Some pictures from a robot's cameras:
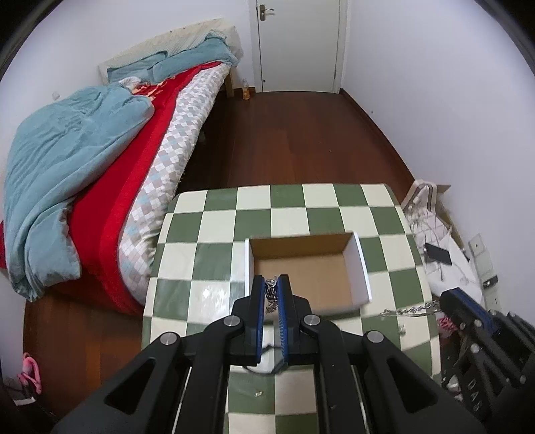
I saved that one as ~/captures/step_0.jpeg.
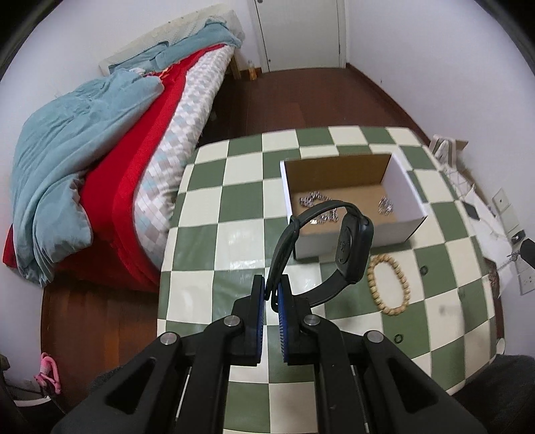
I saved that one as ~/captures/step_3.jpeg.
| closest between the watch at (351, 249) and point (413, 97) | The watch at (351, 249) |
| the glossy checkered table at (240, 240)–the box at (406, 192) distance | 25.4 centimetres |
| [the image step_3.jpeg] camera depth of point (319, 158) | 27.2 centimetres |
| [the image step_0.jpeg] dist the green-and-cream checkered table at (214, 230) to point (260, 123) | 133.7 centimetres |
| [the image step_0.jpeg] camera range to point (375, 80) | 114.9 centimetres |
